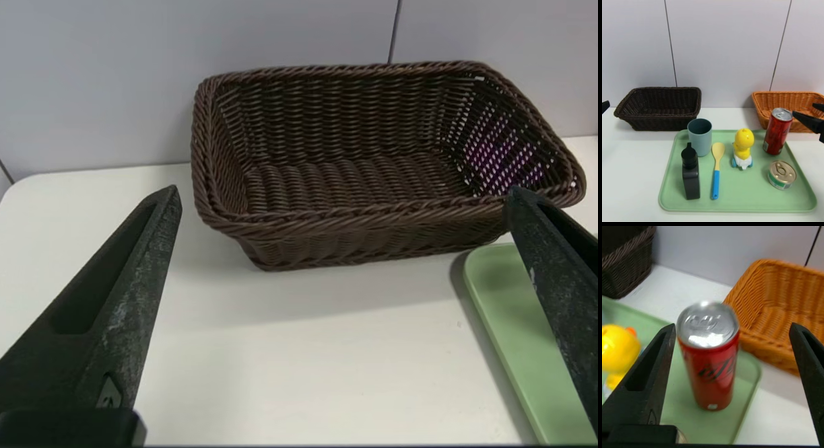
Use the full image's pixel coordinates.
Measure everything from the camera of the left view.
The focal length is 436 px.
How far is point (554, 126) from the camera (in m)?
0.52
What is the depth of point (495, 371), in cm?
32.1
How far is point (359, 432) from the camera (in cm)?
28.9
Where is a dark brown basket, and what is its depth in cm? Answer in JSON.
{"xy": [390, 225], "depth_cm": 29.8}
